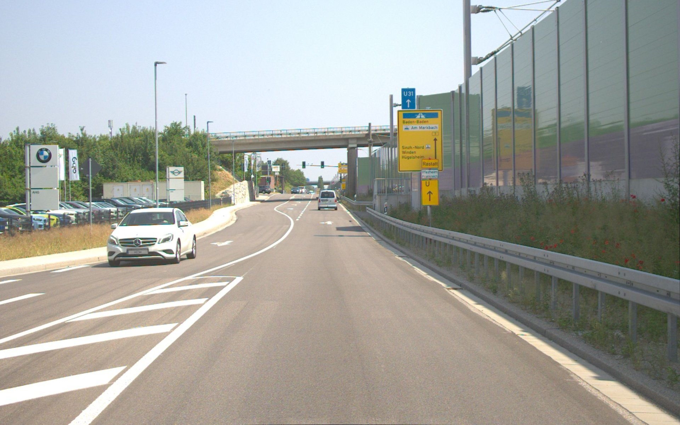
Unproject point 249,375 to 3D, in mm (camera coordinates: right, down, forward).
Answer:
(-744, 1395, 10189)

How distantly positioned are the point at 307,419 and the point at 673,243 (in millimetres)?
9407

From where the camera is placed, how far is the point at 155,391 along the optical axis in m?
9.30

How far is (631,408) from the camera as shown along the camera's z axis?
347 inches

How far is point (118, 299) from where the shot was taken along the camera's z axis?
1901 centimetres

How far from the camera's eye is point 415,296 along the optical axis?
19132mm

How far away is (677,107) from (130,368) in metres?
14.0

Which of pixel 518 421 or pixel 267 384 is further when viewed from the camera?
pixel 267 384

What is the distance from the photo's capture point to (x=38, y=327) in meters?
14.8

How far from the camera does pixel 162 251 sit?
31068 mm

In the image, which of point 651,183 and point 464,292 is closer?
point 464,292

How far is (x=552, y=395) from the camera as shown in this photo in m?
9.32

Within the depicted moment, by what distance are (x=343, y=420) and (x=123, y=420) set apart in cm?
149

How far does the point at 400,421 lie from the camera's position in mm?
8069

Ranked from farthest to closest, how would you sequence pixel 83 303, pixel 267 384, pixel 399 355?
1. pixel 83 303
2. pixel 399 355
3. pixel 267 384

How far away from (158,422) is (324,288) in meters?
12.8

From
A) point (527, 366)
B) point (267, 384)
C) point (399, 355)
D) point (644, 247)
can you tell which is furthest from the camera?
point (644, 247)

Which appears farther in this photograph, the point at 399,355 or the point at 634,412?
the point at 399,355

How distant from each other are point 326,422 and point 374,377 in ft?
7.58

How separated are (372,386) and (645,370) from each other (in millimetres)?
2320

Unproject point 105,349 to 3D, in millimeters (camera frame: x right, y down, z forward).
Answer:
(-2302, 1394, 12032)

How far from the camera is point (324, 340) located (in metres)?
12.9

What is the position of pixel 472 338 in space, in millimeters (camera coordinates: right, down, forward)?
(1463, 1404, 13170)
